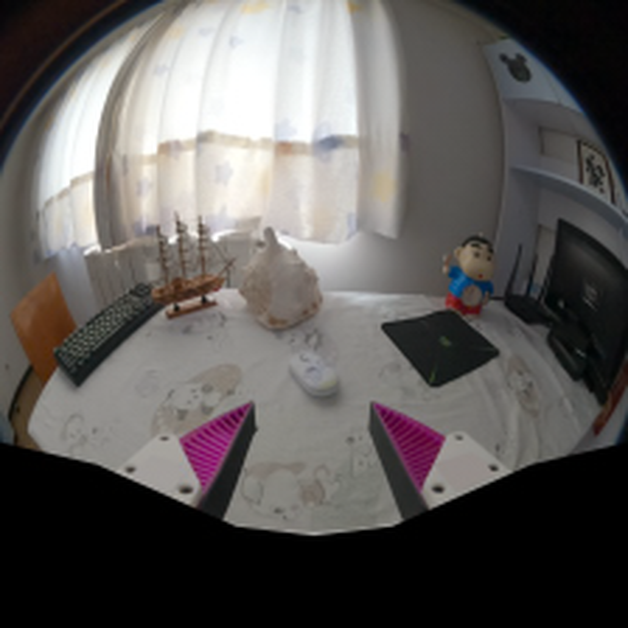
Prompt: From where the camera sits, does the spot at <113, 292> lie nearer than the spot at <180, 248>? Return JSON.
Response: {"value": false}

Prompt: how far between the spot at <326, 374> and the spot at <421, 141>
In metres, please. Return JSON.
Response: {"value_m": 0.805}

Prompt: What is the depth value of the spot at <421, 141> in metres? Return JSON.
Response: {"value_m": 0.622}

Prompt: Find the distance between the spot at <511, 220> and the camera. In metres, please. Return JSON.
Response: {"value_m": 0.687}

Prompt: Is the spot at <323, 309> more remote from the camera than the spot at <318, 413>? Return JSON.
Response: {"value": true}

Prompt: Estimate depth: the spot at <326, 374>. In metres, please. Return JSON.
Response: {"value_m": 0.377}

